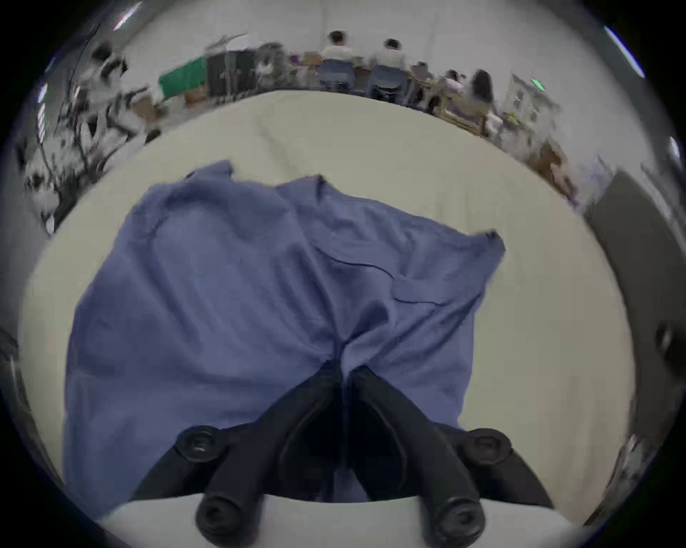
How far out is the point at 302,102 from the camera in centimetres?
49.0

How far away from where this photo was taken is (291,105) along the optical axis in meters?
0.456

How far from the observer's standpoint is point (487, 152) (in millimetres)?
497

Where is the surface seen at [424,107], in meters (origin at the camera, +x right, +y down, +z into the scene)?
(1.559, -3.201, 2.798)

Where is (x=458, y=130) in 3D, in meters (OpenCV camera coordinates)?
(0.492, -0.617, 0.626)

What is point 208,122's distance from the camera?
0.372m

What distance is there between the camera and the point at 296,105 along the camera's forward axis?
464mm

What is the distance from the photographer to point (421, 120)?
550 millimetres

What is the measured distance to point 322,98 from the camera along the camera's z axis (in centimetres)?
56.5

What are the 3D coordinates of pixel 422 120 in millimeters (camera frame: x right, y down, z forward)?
(282, -552, 551)

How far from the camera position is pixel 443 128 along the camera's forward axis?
538mm

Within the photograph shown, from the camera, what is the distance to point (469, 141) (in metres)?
0.523
